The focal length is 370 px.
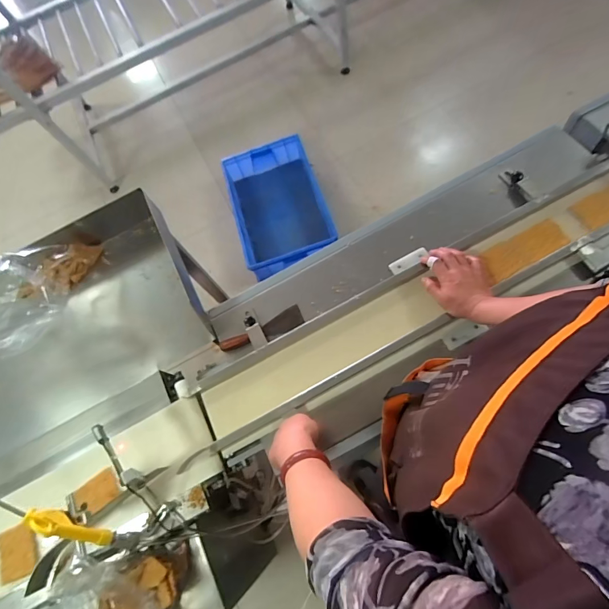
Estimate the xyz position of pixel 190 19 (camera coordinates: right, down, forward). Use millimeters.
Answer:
(-466, -1172, 1509)

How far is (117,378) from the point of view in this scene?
817 millimetres

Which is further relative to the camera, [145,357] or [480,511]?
[145,357]

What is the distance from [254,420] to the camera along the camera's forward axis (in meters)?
0.685

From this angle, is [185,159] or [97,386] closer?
[97,386]

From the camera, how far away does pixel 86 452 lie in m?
0.722

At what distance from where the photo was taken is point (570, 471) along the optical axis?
19.0cm

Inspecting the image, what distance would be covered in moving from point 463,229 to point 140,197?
2.379 feet

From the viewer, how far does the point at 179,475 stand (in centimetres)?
67.9

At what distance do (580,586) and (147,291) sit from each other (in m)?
0.862

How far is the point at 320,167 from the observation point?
186.9 centimetres

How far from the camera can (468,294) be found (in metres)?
0.658

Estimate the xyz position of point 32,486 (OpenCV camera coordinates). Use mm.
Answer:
(-506, 339, 684)

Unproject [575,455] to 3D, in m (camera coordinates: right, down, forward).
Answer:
(0.143, 0.080, 0.194)

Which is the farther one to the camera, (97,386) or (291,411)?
(97,386)

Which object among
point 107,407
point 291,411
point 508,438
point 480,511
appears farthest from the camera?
point 107,407

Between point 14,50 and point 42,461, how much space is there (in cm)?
169.5

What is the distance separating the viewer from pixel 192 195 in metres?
1.854

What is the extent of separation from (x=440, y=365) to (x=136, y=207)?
757mm

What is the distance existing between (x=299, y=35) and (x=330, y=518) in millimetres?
2563

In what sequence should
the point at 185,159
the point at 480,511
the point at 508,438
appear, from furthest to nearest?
the point at 185,159 > the point at 508,438 > the point at 480,511

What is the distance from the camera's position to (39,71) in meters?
1.552

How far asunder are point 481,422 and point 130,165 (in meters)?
2.083
